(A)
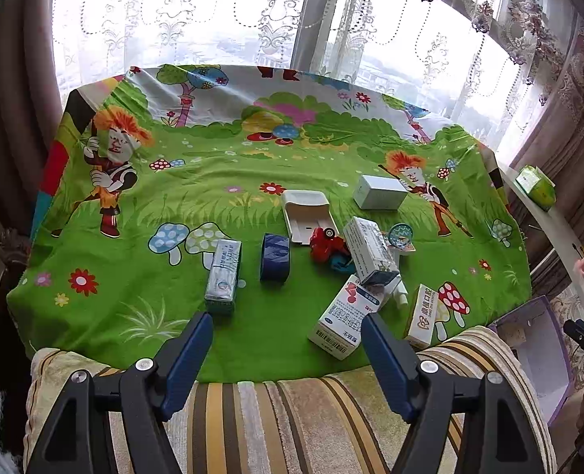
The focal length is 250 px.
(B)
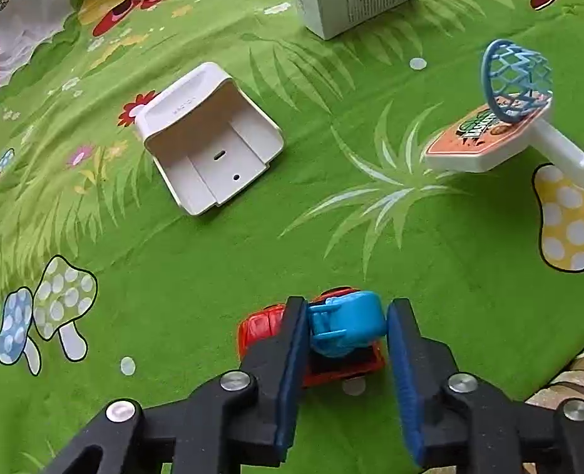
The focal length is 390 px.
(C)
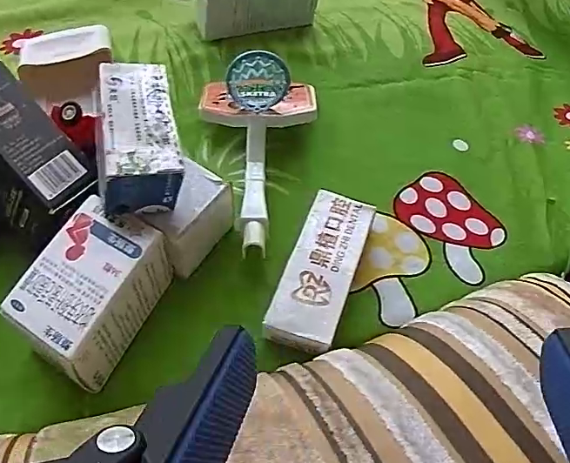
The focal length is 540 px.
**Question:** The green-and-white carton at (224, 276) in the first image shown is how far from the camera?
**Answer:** 0.219 m

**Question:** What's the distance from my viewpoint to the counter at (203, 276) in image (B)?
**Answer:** 0.186 m

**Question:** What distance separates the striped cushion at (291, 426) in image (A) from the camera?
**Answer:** 0.119 m

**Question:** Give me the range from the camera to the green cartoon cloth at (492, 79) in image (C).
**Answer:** 0.357 m

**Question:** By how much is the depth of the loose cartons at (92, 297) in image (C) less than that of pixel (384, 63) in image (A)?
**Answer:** 0.353 m

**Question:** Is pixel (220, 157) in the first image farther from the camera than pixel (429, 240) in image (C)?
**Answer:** Yes

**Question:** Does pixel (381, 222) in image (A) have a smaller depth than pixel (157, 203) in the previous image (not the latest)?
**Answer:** No

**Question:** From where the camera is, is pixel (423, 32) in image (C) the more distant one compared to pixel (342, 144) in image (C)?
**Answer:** Yes

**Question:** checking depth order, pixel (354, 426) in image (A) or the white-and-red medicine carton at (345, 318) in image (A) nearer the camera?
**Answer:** Pixel (354, 426) in image (A)

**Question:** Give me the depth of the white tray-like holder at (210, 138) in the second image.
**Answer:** 0.212 m

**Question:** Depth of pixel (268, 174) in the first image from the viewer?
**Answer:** 0.399 m

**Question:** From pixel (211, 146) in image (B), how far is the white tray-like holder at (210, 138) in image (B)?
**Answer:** 0.004 m

